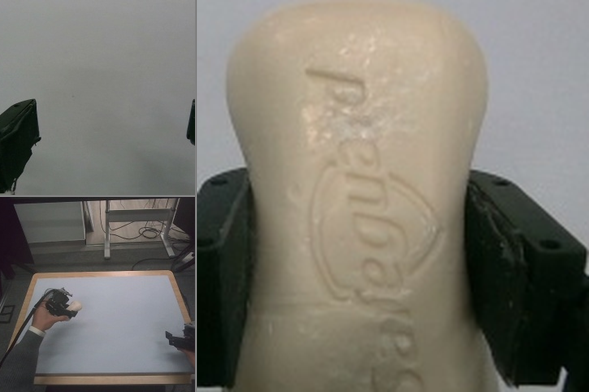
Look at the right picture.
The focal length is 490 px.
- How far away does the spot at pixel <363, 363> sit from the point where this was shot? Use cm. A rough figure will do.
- about 7 cm
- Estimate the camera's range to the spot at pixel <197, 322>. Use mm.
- about 70 mm
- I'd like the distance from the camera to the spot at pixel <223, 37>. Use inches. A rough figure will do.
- about 8 in
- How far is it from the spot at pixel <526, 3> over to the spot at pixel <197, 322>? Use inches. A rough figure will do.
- about 9 in
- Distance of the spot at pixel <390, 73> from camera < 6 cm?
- no
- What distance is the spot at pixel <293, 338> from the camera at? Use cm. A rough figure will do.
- about 7 cm
